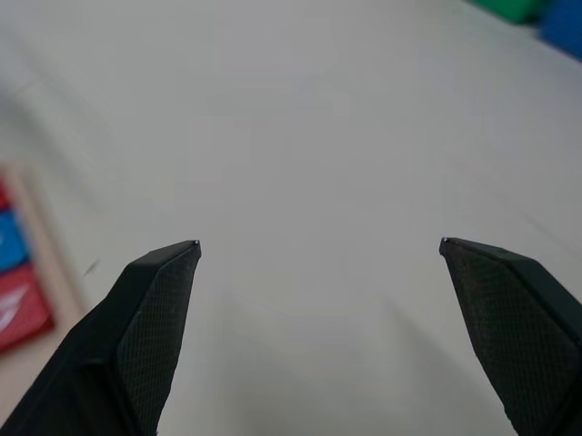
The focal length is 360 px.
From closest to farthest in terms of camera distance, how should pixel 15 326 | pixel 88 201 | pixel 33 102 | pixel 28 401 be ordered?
1. pixel 28 401
2. pixel 15 326
3. pixel 88 201
4. pixel 33 102

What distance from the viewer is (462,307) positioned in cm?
9.3

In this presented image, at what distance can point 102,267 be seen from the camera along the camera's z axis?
17.9cm

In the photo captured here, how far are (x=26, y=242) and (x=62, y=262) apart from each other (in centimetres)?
2.3

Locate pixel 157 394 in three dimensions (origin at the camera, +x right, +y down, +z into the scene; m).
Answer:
(-0.026, 0.035, 0.071)

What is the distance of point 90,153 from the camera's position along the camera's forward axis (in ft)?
0.742

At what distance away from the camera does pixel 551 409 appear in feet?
0.199

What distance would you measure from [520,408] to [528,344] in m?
0.013

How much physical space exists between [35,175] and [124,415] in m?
0.200

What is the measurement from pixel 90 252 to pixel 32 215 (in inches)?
1.64

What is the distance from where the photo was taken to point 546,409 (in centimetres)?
6.2

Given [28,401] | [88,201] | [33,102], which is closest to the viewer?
[28,401]

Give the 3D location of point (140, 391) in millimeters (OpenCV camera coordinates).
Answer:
(-26, 31, 64)

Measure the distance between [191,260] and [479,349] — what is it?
7.5 cm

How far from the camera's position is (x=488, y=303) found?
0.080 m

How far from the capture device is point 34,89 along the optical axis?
0.941 feet

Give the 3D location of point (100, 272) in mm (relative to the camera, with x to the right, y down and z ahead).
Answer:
(-93, 27, 178)

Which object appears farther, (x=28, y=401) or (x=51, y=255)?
(x=51, y=255)

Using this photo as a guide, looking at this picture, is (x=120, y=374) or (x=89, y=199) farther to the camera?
(x=89, y=199)

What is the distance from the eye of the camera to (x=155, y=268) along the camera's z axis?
0.245 feet

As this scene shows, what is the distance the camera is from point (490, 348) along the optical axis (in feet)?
0.259

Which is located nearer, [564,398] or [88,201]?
[564,398]
